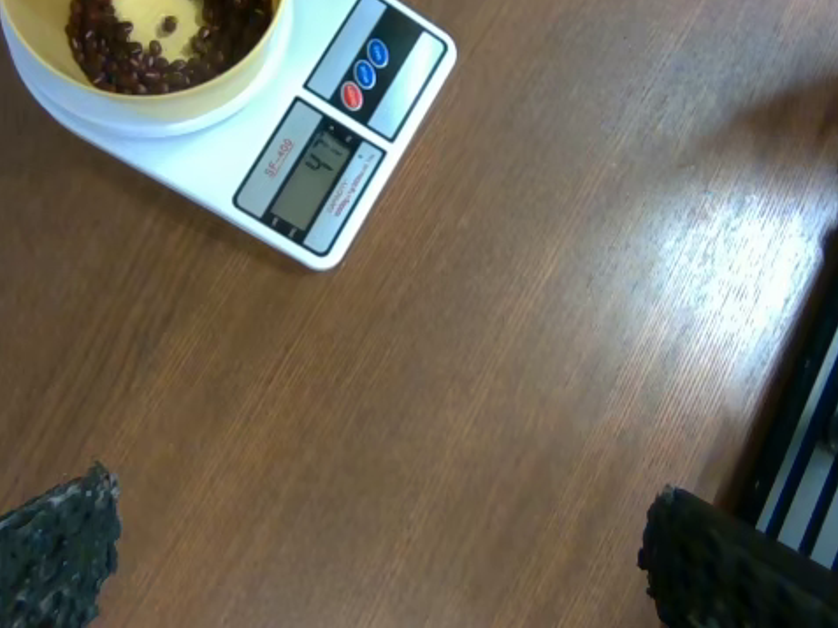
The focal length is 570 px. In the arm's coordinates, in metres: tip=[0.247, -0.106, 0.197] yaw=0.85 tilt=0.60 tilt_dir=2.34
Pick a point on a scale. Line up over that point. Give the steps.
Scale: at (287, 169)
Going straight down, the gripper lands at: (364, 433)
Offset right in the picture ≈ -0.044 m
Offset up in the picture ≈ 0.136 m
Picture right, in the arm's axes = (cos(yaw), sin(yaw)) = (cos(0.85), sin(0.85)) = (0.660, 0.751)
Picture up, in the arm's axes = (-sin(yaw), cos(yaw)) = (-0.751, 0.660)
Move = offset right × picture right + offset up × picture up = -0.044 × (0.660, 0.751) + 0.136 × (-0.751, 0.660) = (-0.131, 0.057) m
Goal = tip + move = (0.247, -0.106) + (-0.131, 0.057) = (0.116, -0.049) m
Length of the move = √((-0.131)² + 0.057²) = 0.143 m
Lined up to begin with (within 0.02 m)? 0.143 ≥ 0.02, so no
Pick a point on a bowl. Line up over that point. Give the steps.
Bowl: at (150, 108)
Going straight down, the gripper lands at: (364, 433)
Offset right in the picture ≈ -0.097 m
Offset up in the picture ≈ 0.141 m
Picture right, in the arm's axes = (cos(yaw), sin(yaw)) = (cos(0.85), sin(0.85)) = (0.660, 0.751)
Picture up, in the arm's axes = (-sin(yaw), cos(yaw)) = (-0.751, 0.660)
Move = offset right × picture right + offset up × picture up = -0.097 × (0.660, 0.751) + 0.141 × (-0.751, 0.660) = (-0.170, 0.020) m
Goal = tip + move = (0.247, -0.106) + (-0.170, 0.020) = (0.077, -0.086) m
Length of the move = √((-0.170)² + 0.020²) = 0.171 m
Lined up to begin with (within 0.02 m)? 0.171 ≥ 0.02, so no
